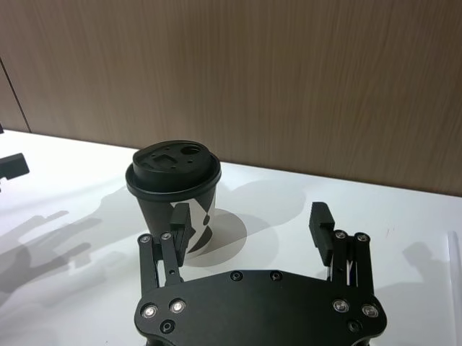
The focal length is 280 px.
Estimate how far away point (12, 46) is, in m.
0.497
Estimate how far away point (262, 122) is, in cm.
41.6
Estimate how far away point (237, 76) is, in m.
0.396
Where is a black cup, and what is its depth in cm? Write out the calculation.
Pixel: (172, 172)
Edges: (128, 190), (213, 202)
Apparent size = sqrt((213 - 128)^2 + (202 - 190)^2) = 86 px
Physical size ≈ 7.9 cm
Depth = focal length * physical size / apparent size = 280 * 7.9 / 86 = 25.7 cm
